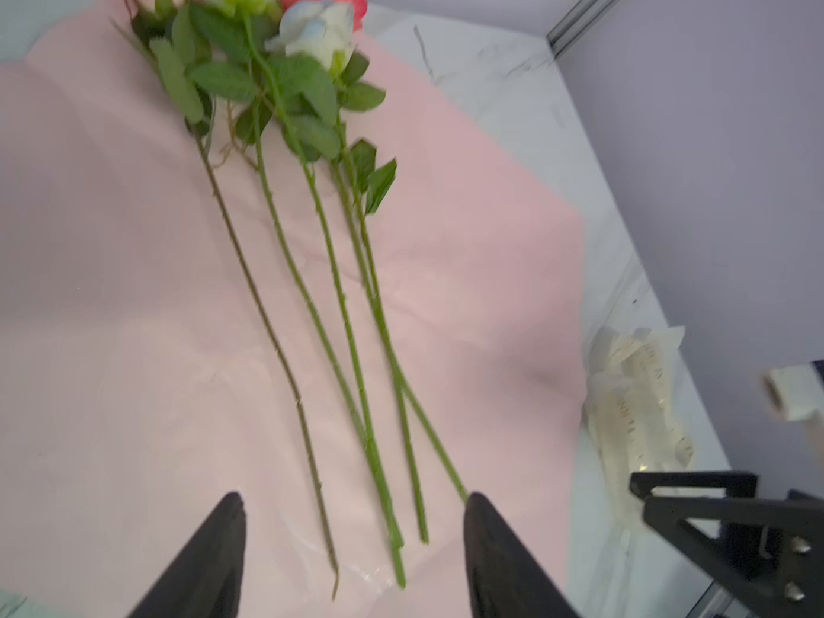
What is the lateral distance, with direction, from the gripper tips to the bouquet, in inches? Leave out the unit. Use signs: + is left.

3.6

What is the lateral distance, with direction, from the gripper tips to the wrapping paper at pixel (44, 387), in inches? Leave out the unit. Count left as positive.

7.4

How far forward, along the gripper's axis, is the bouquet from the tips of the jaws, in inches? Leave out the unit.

12.3

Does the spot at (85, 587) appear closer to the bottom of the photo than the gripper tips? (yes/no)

Yes.

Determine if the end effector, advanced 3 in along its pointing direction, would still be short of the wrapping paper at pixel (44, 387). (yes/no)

Yes.

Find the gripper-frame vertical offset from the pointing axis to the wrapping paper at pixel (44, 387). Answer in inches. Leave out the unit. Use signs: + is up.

-2.7

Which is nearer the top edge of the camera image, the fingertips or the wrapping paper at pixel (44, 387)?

The wrapping paper at pixel (44, 387).

